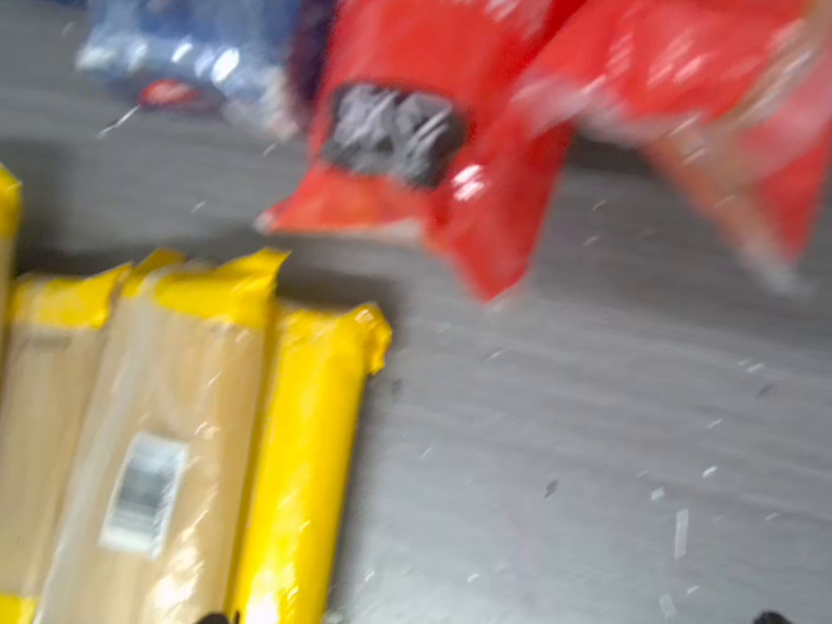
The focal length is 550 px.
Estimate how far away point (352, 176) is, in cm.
13.5
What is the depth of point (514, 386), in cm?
23.0
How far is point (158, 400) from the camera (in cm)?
20.8
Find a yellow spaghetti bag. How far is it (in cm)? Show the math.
Pixel: (328, 358)
Edges: (240, 550), (331, 566)
Apparent size = √((331 - 240)² + (566 - 550)²) = 92 px
Actual size ≈ 3.5 cm
Distance = focal length × actual size / apparent size = 550 × 3.5 / 92 = 20.9 cm
